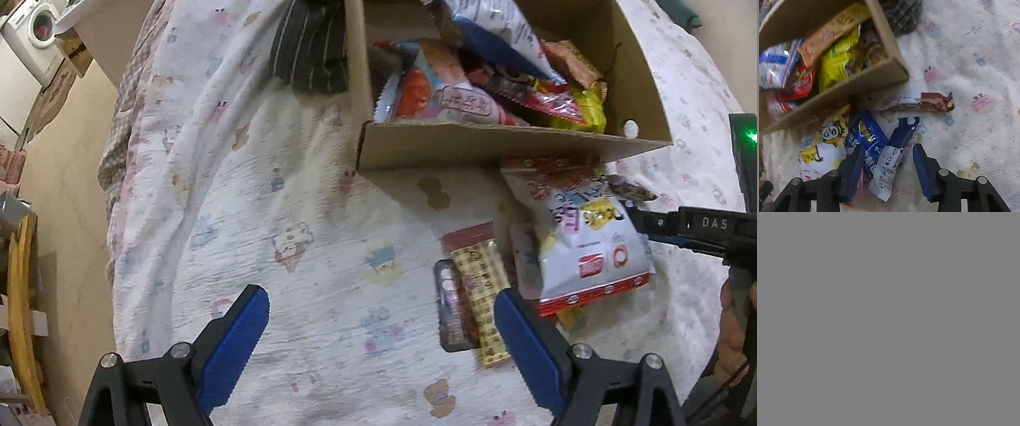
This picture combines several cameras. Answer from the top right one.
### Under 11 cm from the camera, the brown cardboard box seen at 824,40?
No

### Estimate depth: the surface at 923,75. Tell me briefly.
Depth: 16.3 cm.

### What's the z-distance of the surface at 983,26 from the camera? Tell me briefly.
Roughly 11.8 cm from the viewpoint.

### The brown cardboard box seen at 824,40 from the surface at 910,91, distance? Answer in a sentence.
I get 12.4 cm.

